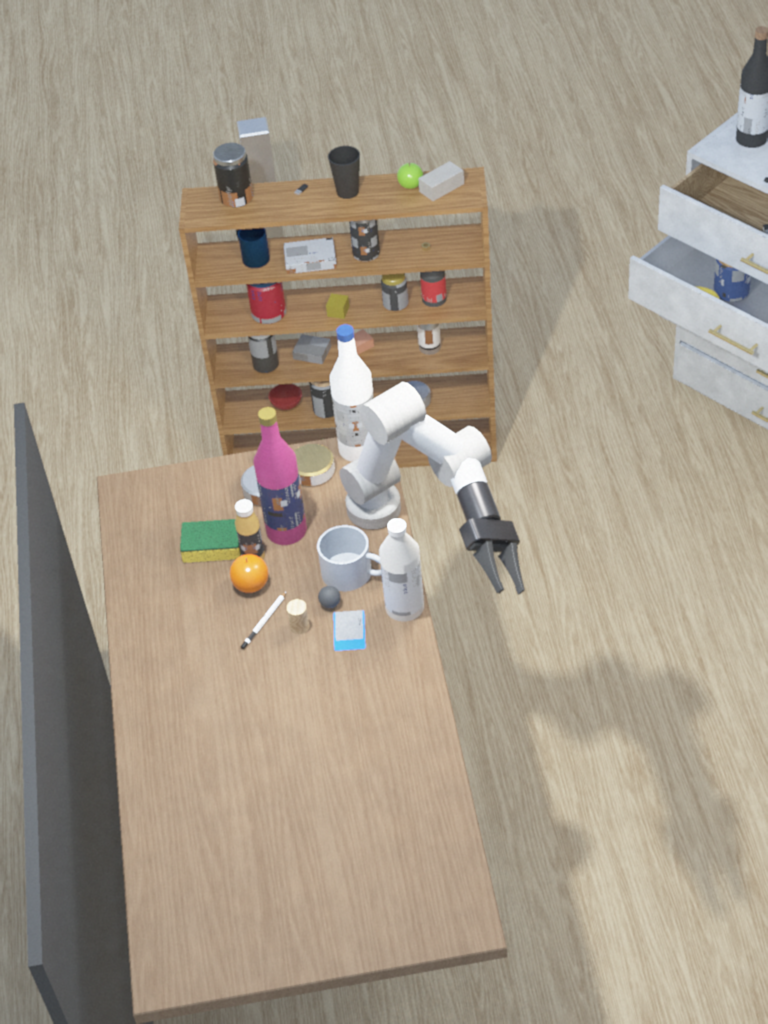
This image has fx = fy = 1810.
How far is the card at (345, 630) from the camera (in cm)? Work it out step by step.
True span ≈ 5.3 cm
Edge pixels: (334, 630), (364, 630)
Apparent span = 364 − 334 = 30 px
Depth = focal length × true span ÷ apparent span = 1810 × 5.3 ÷ 30 = 319.8 cm
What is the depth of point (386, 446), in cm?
310.1
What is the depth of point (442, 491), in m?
4.657
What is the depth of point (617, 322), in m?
5.045
